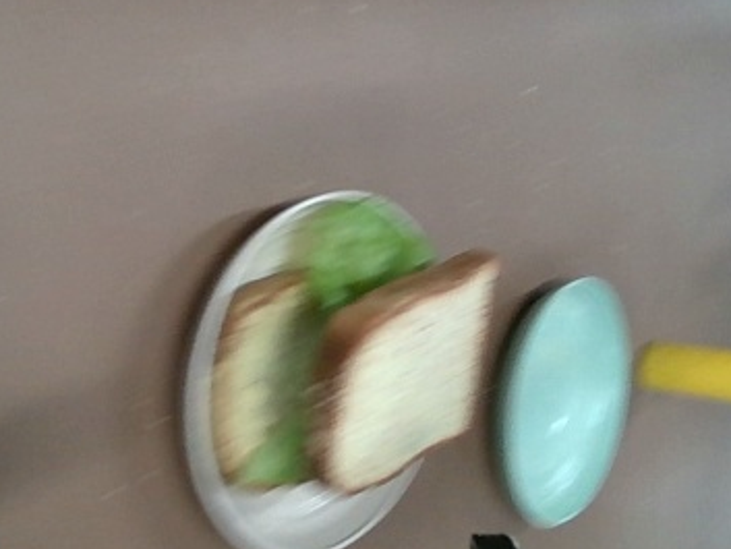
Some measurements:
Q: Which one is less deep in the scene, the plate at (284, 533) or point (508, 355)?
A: the plate at (284, 533)
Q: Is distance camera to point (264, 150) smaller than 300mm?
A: nope
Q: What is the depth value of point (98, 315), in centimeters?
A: about 34.5cm
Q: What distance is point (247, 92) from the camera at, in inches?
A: about 15.8in
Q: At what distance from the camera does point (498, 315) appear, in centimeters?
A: about 61.5cm
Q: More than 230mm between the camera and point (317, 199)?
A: yep
